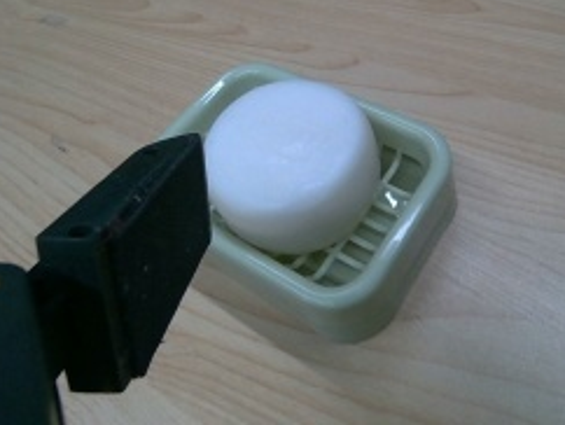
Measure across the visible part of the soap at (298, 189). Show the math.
Real span: about 6.7 cm
Endpoints: (267, 86), (317, 248)
Apparent span = sqrt((317 - 267)^2 + (248 - 86)^2) = 170 px
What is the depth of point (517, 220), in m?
0.209
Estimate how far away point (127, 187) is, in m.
0.076
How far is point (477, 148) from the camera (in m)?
0.233
